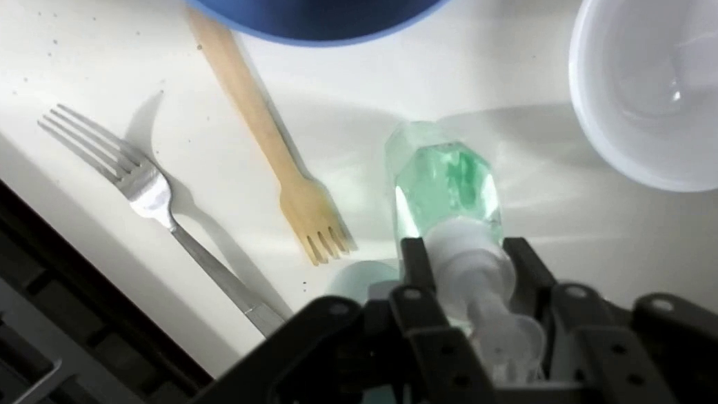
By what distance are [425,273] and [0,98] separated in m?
0.263

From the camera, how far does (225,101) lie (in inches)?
10.95

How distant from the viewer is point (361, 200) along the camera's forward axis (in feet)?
0.960

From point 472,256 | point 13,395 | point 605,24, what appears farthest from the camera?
point 13,395

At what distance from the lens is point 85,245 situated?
30.0 cm

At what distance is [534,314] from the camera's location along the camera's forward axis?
0.449ft

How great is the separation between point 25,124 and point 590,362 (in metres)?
0.303

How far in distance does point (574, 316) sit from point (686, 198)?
0.763 ft

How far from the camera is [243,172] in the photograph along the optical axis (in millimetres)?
288

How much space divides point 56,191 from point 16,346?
117mm

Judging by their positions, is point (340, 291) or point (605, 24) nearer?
point (605, 24)

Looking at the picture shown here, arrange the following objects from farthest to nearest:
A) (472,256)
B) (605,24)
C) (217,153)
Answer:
(217,153) > (605,24) > (472,256)

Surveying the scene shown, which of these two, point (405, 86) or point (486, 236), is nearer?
point (486, 236)

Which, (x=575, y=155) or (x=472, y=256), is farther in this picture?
(x=575, y=155)

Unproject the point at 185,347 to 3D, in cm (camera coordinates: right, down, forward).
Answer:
(-10.8, 9.1, 31.8)

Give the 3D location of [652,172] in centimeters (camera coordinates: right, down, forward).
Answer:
(15.1, -1.5, 25.6)

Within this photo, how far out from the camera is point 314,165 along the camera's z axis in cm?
28.7

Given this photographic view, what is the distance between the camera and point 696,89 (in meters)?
0.274

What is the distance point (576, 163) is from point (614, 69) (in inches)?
2.12

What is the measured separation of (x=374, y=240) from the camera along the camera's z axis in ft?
0.982

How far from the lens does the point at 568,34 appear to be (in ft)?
0.884

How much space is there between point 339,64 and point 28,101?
6.63 inches

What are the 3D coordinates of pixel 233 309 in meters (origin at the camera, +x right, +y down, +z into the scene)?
(-0.077, 0.066, 0.311)
